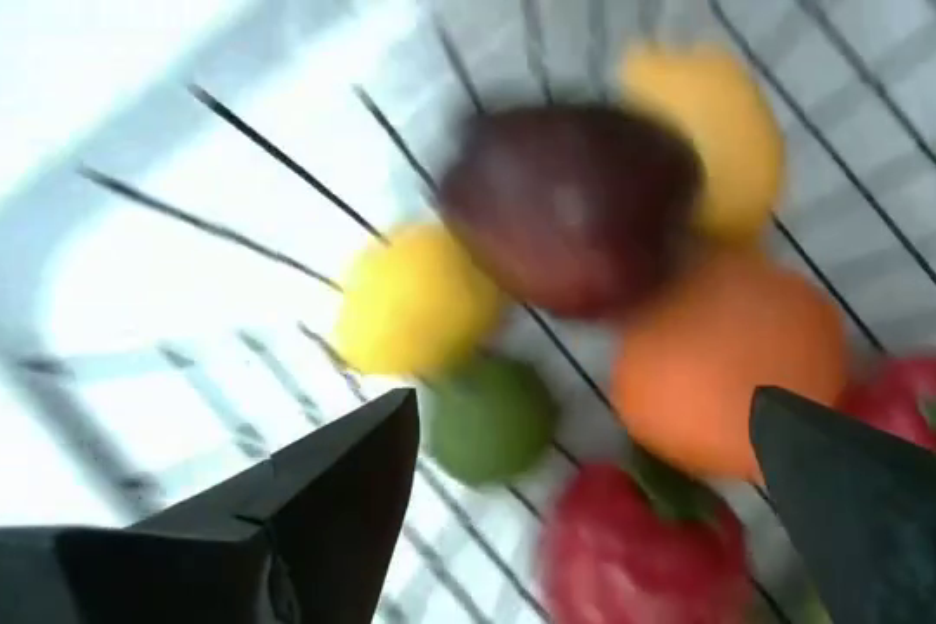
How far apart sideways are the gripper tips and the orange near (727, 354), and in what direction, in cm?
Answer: Right 5 centimetres.
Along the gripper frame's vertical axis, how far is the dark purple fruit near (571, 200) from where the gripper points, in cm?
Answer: Up 3 centimetres.
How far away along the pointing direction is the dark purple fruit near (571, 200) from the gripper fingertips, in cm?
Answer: 6 centimetres.
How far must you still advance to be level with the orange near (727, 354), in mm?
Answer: 67 millimetres.
